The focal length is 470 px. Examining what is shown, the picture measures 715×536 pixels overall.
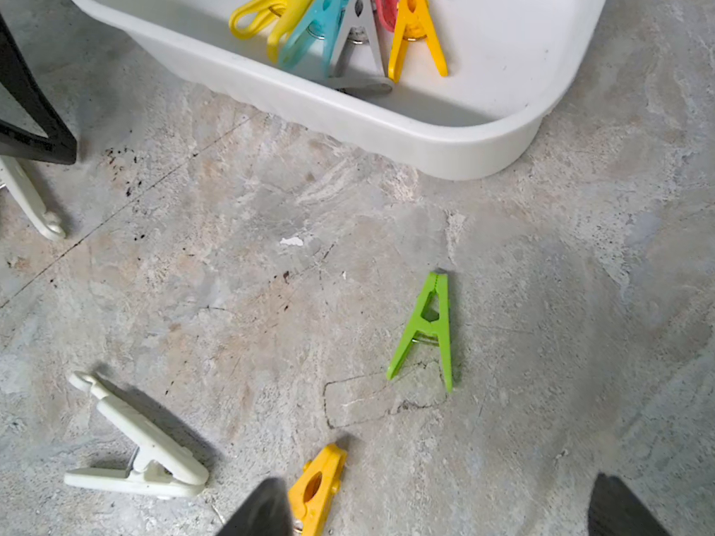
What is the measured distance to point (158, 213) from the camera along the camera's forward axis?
0.261 meters

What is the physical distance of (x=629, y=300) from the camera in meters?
0.204

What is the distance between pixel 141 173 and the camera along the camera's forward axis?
0.269 m

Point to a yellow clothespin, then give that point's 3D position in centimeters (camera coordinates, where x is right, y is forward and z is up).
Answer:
[315,520], at (-1.5, 20.1, -9.3)

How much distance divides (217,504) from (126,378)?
70 mm

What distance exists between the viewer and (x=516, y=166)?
0.229 m

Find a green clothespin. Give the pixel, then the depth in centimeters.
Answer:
(435,300), 22.0 centimeters

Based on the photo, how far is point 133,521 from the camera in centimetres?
22.8

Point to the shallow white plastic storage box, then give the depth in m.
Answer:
(480, 149), 0.179 m

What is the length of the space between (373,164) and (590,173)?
10.9cm

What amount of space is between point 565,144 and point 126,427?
0.235m

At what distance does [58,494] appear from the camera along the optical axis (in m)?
0.237

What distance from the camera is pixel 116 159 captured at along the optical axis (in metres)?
0.274

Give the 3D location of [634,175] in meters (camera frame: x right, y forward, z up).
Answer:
(0.137, 0.215, 0.042)

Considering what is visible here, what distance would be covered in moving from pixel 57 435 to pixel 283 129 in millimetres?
169

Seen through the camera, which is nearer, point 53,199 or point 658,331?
point 658,331

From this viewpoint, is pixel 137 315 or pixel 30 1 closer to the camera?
pixel 137 315

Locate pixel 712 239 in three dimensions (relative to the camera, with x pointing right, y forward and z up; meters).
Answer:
(0.167, 0.202, 0.012)

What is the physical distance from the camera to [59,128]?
0.877 ft

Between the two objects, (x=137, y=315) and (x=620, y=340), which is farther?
(x=137, y=315)
